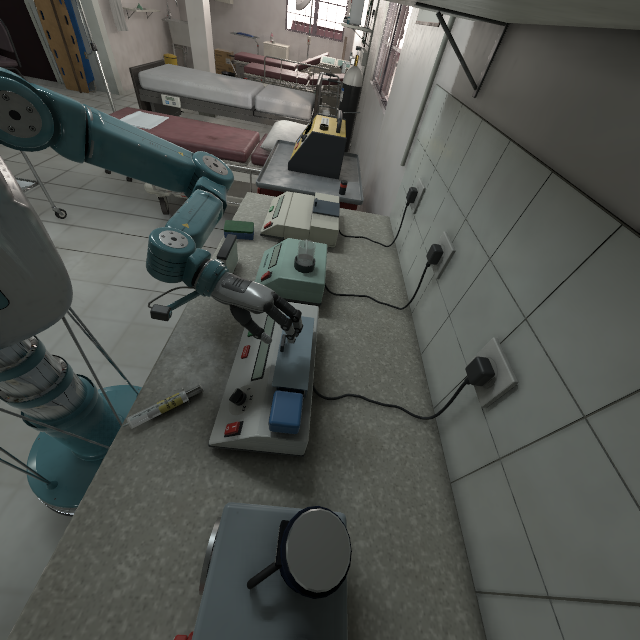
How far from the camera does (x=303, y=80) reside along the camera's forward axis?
460.5 centimetres

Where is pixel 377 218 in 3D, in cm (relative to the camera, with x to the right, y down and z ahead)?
(24.3, -43.0, 119.4)

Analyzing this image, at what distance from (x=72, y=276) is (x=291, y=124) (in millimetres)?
1952

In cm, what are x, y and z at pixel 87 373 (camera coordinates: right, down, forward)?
(-122.8, 28.3, 149.0)

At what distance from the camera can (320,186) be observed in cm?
138.0

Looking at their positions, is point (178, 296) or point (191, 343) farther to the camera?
point (178, 296)

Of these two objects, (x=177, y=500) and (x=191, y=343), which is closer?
(x=177, y=500)

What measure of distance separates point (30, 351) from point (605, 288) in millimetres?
1068

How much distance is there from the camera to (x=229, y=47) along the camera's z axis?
6614 mm

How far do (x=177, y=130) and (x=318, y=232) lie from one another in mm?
2023

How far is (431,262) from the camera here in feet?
2.224

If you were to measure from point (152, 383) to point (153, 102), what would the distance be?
4.234 m

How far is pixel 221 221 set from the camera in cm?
264.6

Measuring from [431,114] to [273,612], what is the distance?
1.200 meters

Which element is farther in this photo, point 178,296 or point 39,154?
point 39,154

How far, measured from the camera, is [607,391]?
0.949ft

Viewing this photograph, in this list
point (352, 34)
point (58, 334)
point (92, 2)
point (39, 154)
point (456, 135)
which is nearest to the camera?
point (456, 135)

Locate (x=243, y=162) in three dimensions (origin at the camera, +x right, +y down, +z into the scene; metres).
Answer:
(-0.582, -1.199, 2.147)

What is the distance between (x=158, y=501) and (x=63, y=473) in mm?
854

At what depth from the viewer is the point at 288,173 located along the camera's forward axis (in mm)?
1427

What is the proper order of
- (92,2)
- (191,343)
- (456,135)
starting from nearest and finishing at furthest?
1. (191,343)
2. (456,135)
3. (92,2)

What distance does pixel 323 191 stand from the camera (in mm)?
1348

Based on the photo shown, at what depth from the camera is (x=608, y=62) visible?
0.344 meters
